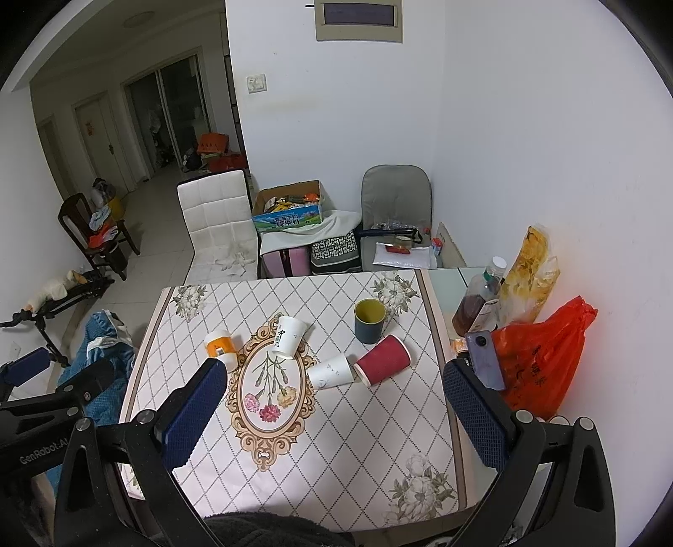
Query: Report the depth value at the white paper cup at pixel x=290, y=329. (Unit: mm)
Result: 597 millimetres
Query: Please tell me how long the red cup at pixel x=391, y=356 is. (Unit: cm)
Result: 11.7 centimetres
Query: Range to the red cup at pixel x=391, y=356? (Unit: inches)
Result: 20.9 inches
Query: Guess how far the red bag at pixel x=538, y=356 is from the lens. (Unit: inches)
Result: 16.0 inches
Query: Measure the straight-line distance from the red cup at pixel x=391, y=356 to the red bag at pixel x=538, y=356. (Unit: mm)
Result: 332 millimetres
